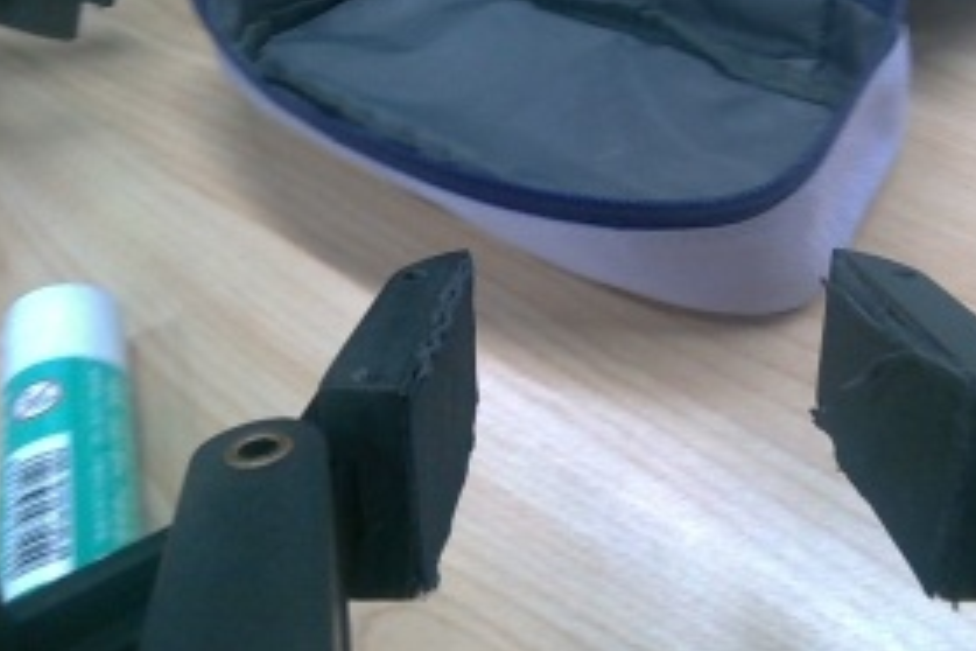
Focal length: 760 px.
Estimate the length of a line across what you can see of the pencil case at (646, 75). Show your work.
Real size ≈ 20.9 cm
Edge pixels: (198, 11), (905, 112)
Size in the image = √((905 - 198)² + (112 - 11)²) = 714 px
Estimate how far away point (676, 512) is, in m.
0.154
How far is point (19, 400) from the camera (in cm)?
16.2
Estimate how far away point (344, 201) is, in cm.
23.0
